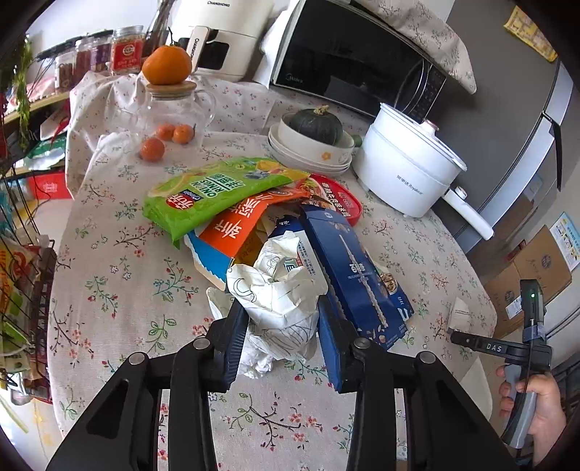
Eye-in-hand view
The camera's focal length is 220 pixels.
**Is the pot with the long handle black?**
No, the pot is white.

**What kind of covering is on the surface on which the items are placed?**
The items are placed on a light cloth with a floral and leafy print.

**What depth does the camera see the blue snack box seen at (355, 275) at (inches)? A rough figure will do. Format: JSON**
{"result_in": 9}

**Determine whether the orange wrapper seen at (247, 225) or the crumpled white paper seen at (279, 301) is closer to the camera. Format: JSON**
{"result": "crumpled white paper"}

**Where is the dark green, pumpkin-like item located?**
It is resting in the white bowl at the top of a stack.

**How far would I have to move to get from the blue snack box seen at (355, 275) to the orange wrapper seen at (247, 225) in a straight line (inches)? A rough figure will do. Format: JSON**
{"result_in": 5}

